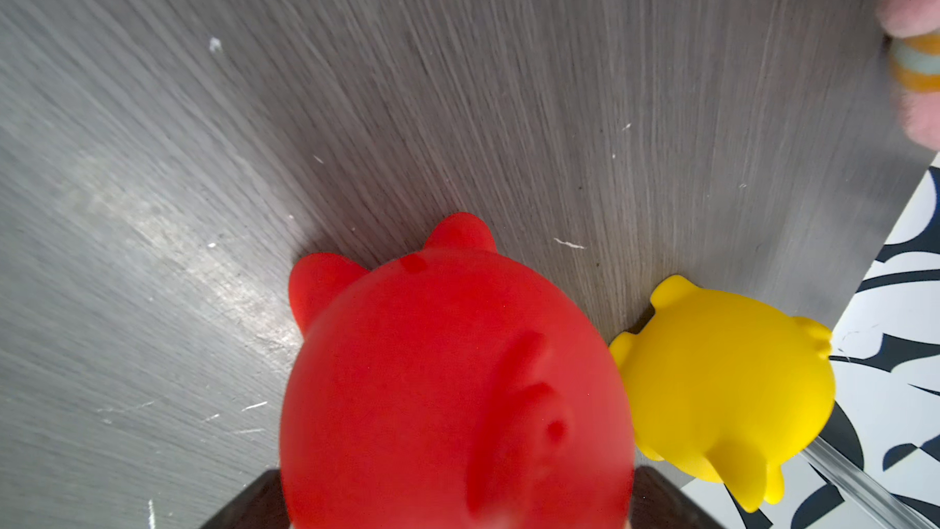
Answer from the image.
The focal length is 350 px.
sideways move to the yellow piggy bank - Right 14.9 cm
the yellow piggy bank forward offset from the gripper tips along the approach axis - 9.0 cm
